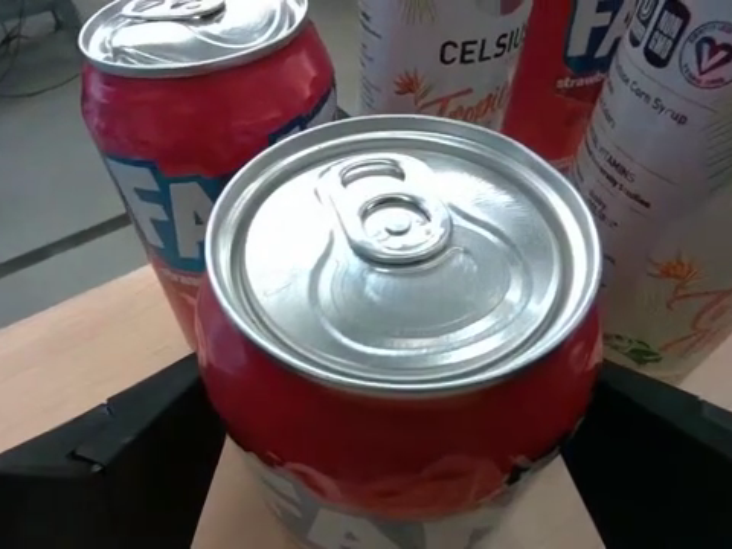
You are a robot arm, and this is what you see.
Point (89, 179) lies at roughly 188 centimetres from the camera.
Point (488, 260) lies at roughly 7 centimetres from the camera.
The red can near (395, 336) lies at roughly 6 centimetres from the camera.
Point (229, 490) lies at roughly 16 centimetres from the camera.
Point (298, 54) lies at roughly 12 centimetres from the camera.
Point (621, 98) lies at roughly 11 centimetres from the camera.
